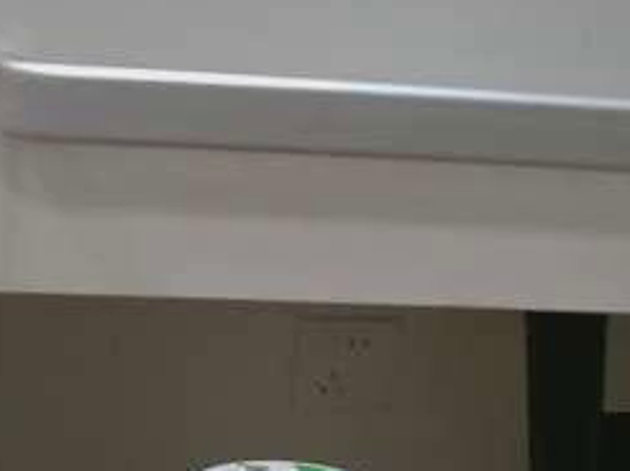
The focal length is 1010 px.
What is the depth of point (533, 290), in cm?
30.7
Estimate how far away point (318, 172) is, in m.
0.279
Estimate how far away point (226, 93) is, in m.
0.259
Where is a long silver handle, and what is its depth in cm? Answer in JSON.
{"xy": [60, 101], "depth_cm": 25.4}
